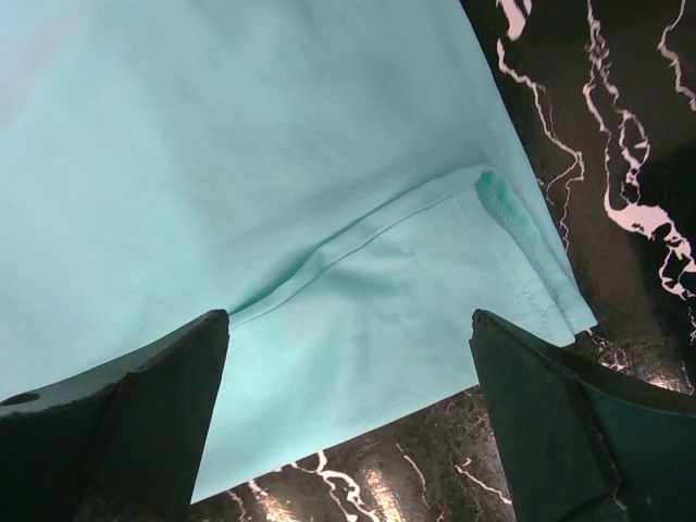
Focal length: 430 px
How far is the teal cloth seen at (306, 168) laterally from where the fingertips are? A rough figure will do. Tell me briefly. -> That's 2 cm to the left.
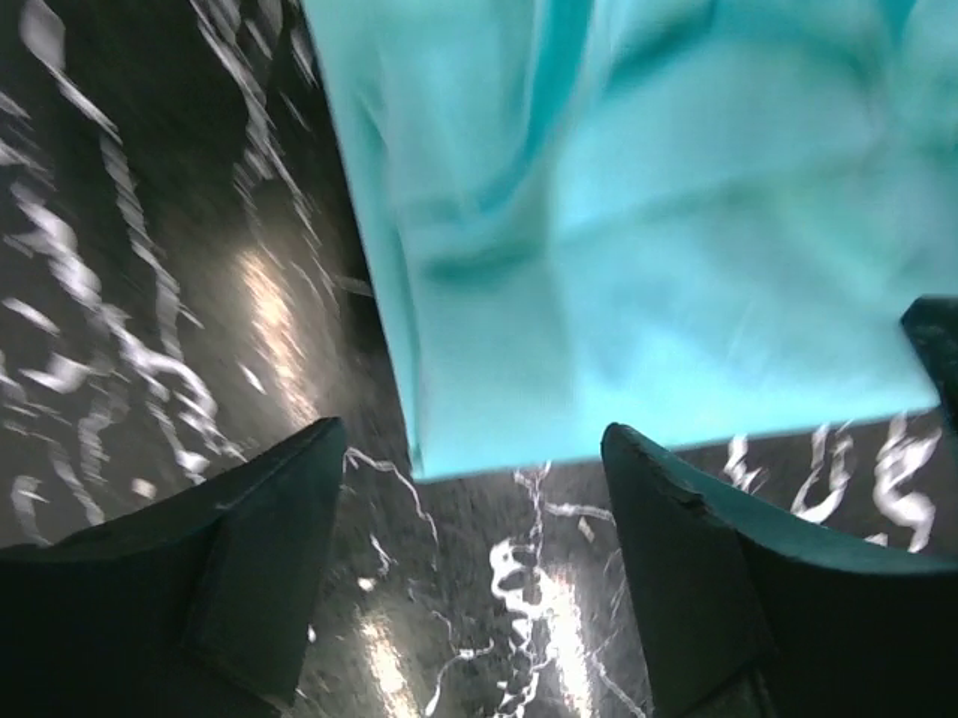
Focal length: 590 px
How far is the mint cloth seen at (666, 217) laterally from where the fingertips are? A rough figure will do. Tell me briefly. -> That's 6 cm to the right.
